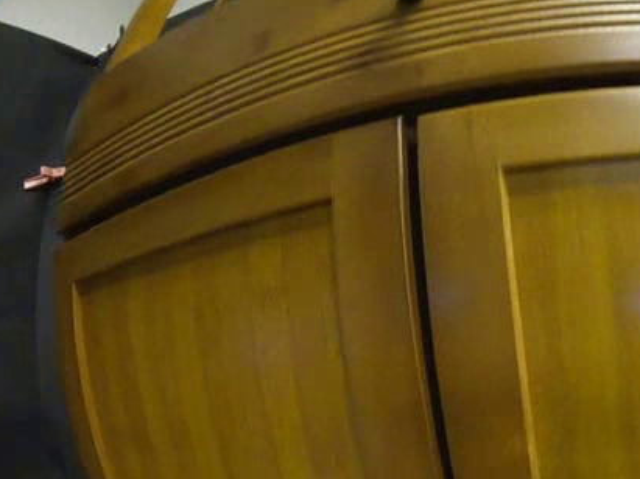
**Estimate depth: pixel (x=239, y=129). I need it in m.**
0.243

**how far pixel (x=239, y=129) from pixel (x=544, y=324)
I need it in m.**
0.176

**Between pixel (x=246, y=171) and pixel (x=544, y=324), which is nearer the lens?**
pixel (x=544, y=324)

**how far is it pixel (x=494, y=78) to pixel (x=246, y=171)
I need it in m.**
0.119

